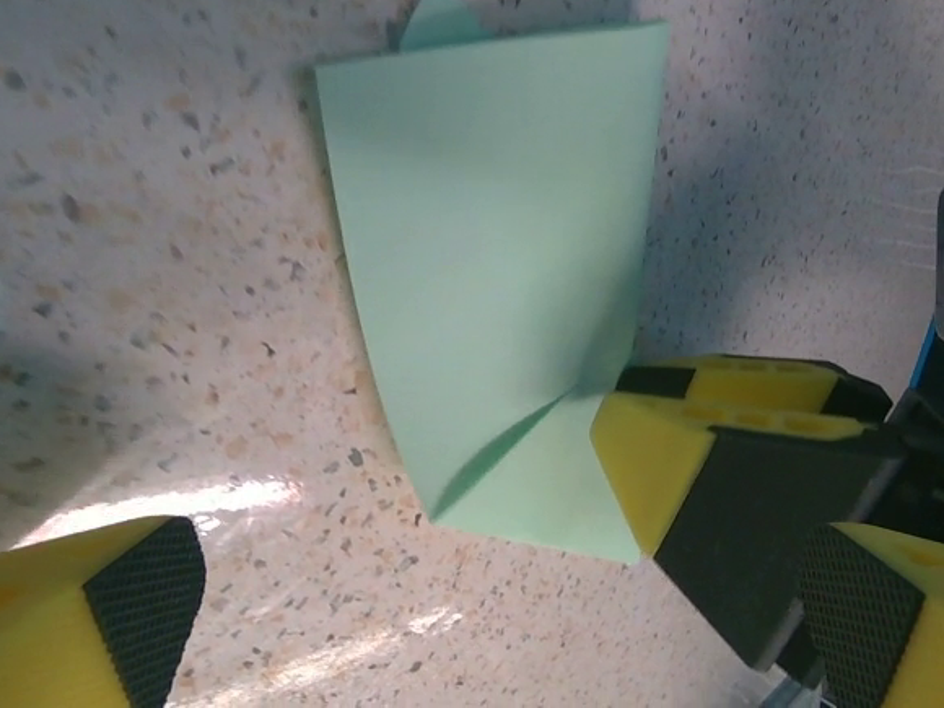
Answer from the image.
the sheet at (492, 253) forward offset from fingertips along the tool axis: 7.0 cm
